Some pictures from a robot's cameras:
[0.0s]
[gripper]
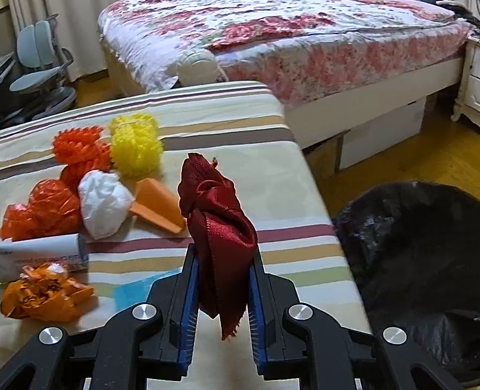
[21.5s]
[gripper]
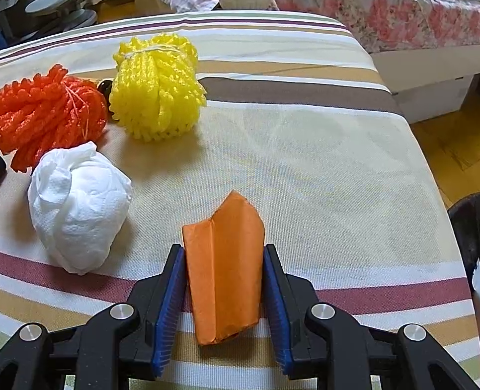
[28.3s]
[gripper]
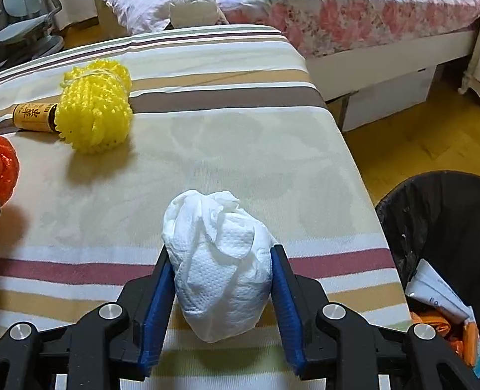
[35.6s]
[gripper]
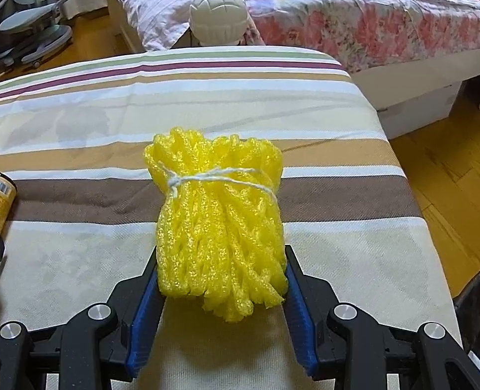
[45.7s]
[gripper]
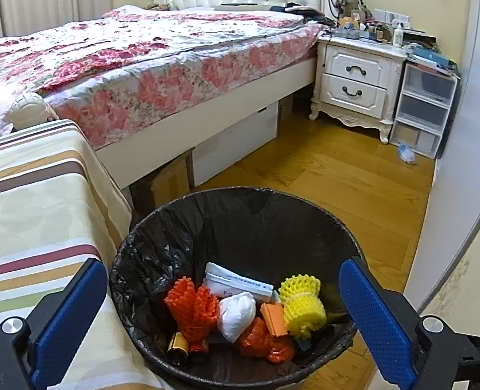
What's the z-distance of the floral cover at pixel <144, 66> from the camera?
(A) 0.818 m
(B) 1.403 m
A
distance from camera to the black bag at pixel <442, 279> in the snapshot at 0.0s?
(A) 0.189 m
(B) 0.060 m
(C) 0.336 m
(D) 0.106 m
C
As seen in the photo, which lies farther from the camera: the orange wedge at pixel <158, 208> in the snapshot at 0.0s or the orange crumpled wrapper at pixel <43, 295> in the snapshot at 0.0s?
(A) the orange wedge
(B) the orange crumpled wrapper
A
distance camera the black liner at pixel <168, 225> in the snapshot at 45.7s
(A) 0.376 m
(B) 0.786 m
A
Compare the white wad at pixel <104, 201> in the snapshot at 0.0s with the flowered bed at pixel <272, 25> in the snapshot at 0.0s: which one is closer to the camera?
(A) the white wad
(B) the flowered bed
A
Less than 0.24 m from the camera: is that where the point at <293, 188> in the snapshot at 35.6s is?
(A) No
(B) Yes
B
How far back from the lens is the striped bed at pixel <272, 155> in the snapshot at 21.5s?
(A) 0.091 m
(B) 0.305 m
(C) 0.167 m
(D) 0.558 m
C
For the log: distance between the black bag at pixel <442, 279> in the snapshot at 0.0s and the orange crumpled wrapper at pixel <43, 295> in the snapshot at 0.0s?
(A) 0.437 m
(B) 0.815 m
A
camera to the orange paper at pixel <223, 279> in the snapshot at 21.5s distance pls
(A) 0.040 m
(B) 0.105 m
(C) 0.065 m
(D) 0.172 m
B
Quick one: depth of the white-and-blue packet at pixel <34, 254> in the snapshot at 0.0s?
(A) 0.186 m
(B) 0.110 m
A
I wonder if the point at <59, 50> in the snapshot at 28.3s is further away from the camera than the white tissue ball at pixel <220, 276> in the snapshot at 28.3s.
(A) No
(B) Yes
B
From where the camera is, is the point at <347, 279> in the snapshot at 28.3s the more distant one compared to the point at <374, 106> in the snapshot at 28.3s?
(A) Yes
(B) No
B
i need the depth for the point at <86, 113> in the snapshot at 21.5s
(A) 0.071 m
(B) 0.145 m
B
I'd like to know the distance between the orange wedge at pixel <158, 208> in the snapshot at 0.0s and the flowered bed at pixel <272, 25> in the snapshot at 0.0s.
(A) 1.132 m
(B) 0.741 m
B
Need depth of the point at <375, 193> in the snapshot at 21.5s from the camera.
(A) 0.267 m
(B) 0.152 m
B
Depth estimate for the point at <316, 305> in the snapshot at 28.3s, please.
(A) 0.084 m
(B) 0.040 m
A
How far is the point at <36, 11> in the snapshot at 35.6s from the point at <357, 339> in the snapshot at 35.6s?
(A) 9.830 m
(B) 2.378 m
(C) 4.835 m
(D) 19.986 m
B
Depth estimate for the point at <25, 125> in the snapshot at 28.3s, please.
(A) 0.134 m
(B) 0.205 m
B
